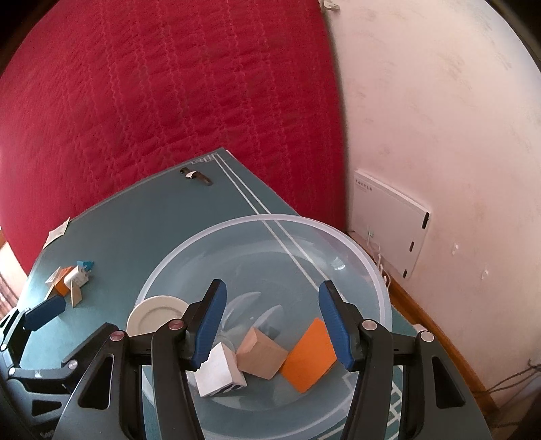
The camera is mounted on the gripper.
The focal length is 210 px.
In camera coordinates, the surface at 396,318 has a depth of 15.2 cm.
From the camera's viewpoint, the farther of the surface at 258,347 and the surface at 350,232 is the surface at 350,232.
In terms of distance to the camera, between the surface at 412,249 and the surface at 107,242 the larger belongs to the surface at 412,249.
